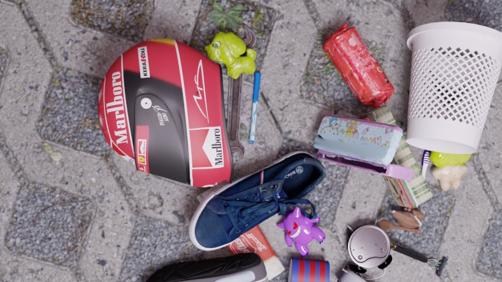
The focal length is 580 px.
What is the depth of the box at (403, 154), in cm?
115.6
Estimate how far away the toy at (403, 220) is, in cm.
119.2
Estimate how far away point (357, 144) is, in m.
1.052
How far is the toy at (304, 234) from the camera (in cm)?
118.3
